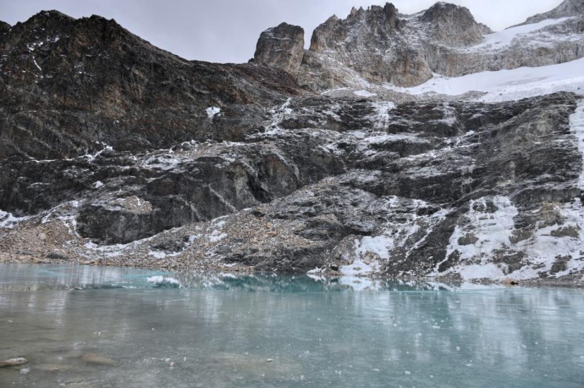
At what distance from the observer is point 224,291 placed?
2422cm

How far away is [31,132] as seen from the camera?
6512 centimetres

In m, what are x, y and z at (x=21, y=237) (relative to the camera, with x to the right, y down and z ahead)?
(-34.48, 5.49, 50.84)

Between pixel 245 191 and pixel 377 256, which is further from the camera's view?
pixel 245 191

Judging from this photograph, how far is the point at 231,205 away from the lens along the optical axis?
5816 cm

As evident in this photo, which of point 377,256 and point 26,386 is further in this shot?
point 377,256

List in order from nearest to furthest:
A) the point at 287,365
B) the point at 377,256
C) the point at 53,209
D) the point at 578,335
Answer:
1. the point at 287,365
2. the point at 578,335
3. the point at 377,256
4. the point at 53,209

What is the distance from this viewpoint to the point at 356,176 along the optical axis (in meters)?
60.9

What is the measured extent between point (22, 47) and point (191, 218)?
1963 inches

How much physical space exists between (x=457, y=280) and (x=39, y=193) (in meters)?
58.6

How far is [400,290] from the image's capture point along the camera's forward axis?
91.2 ft

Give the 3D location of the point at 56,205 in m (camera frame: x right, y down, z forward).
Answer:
(-34.79, 1.76, 58.94)

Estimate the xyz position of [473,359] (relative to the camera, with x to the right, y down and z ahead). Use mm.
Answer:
(4513, 4114, 9898)

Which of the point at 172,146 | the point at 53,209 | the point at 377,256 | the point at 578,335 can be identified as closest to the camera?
the point at 578,335

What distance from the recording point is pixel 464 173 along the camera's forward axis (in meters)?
53.3

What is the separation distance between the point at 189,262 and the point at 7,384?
39216mm

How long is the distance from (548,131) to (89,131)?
70.3 metres

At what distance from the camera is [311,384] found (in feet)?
25.1

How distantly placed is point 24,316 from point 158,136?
198 feet

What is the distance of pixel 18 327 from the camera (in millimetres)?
11109

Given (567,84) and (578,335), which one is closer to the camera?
(578,335)

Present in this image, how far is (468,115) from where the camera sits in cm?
6906

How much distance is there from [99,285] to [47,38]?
70.5 metres
